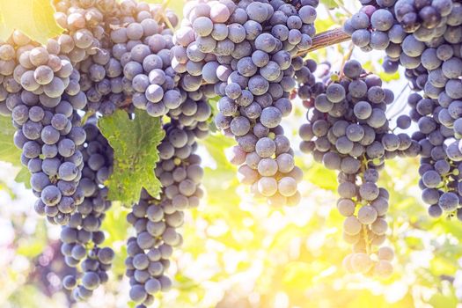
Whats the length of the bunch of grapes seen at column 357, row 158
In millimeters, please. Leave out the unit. 172
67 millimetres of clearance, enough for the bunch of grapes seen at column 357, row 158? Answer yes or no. no
